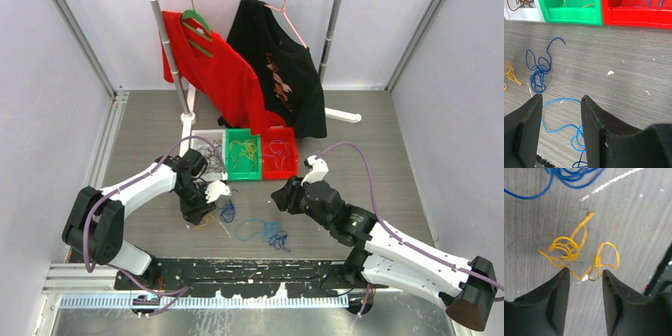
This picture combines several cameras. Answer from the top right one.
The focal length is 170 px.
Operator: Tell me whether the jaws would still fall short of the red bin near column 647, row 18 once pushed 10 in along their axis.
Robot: No.
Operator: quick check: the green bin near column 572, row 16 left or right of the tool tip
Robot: Right.
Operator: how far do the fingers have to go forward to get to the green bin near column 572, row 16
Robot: 7.5 in.
